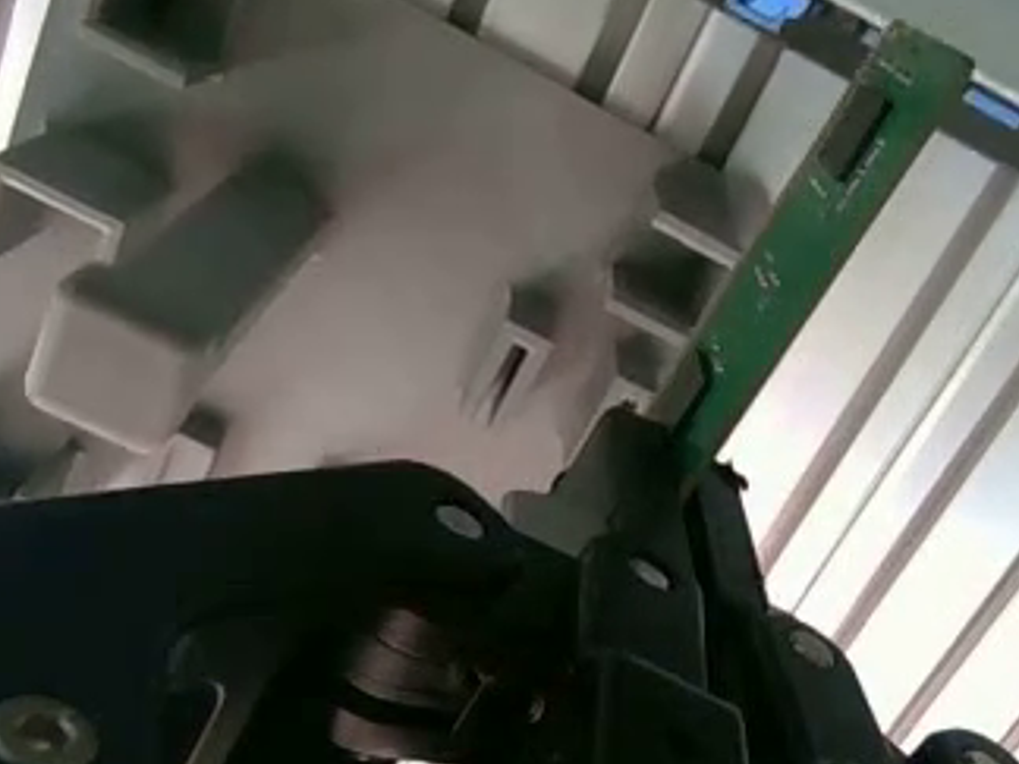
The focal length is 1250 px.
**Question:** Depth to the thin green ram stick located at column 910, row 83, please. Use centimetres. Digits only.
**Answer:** 14.6

